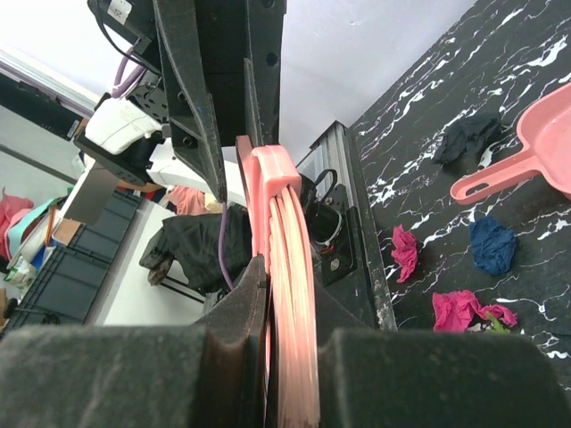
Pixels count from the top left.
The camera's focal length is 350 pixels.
From the lens, pixel (1, 266) is about 223.7 centimeters away.
Comparing how far pixel (417, 239) and pixel (159, 304) are from the camera, the farther is pixel (159, 304).
The camera is separated from pixel (76, 25) by 69.3 centimeters.
